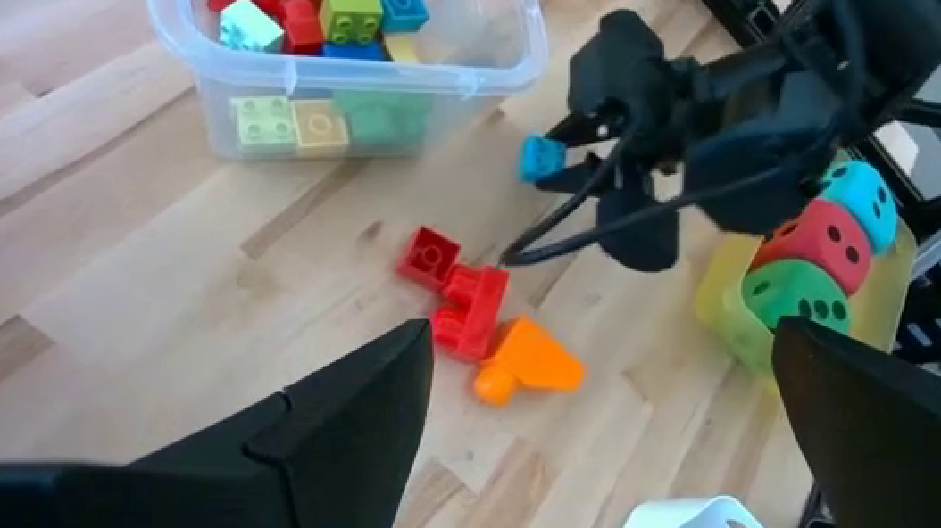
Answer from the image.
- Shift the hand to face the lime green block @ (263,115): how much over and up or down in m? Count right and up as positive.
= [-0.19, +0.01]
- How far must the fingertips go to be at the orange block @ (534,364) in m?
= 0.30
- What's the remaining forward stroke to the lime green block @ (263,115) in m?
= 0.27
